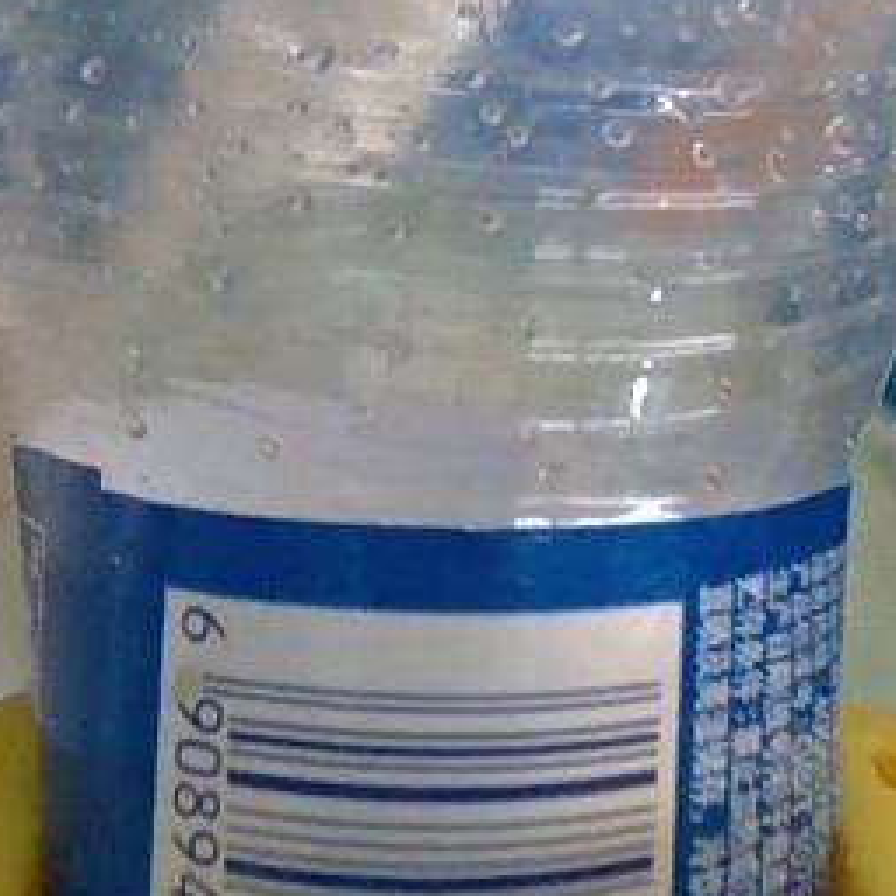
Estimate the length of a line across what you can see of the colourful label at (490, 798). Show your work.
Physical size ~ 4.0 cm
Opposite edges: (45, 776), (832, 815)
Size in the image = sqrt((832 - 45)**2 + (815 - 776)**2) = 788 px
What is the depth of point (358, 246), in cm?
6.9
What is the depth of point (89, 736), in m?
0.065
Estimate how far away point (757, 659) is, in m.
0.068
